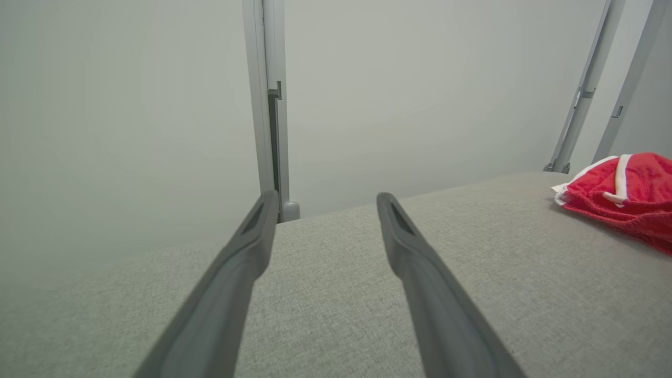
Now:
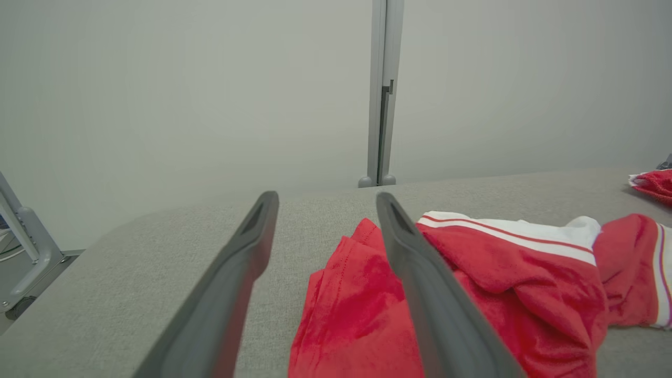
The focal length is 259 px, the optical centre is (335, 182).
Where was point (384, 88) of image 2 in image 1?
[271, 92]
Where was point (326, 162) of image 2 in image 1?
[200, 192]
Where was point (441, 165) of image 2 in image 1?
[350, 184]
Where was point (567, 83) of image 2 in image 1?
[467, 90]
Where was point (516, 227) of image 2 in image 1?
hidden
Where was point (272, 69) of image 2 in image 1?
[90, 58]
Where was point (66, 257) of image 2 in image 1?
out of view
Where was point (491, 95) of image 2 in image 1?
[396, 103]
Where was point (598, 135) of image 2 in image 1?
[496, 142]
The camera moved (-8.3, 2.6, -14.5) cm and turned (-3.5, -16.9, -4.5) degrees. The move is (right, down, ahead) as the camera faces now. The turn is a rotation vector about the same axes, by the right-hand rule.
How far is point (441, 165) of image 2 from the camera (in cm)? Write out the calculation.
Same point in image 1: (350, 184)
Lens distortion: small
Corrected for the turn = (350, 184) rotated by (3.5, 16.9, 4.5) degrees = (431, 172)
Disparity in x = 431 − 441 = -10 px
Pixels from centre = 431 − 335 = 96 px
Depth = (focal length × move right − pixels from centre × move ahead) ÷ disparity = (259 × (-8.3) − 96 × (-14.5)) ÷ (-10) = (-2149.7 − (-1392)) ÷ (-10) = -757.7 ÷ (-10) = 75.8 cm
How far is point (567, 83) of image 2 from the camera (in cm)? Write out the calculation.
Same point in image 1: (467, 90)
Lens distortion: too large to triangulate
Depth by eye ≈ 66.0 cm
